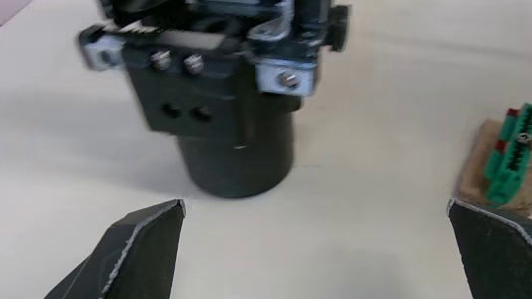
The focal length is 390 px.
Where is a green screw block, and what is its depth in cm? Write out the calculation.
Pixel: (507, 165)
Edges: (494, 148), (529, 159)
Apparent span = √((529 - 494)² + (159 - 148)²) = 37 px
Real span ≈ 1.4 cm
Depth = focal length × real span / apparent span = 390 × 1.4 / 37 = 14.8 cm
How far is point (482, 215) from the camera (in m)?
0.085
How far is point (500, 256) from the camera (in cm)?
7.8
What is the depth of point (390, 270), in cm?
12.3
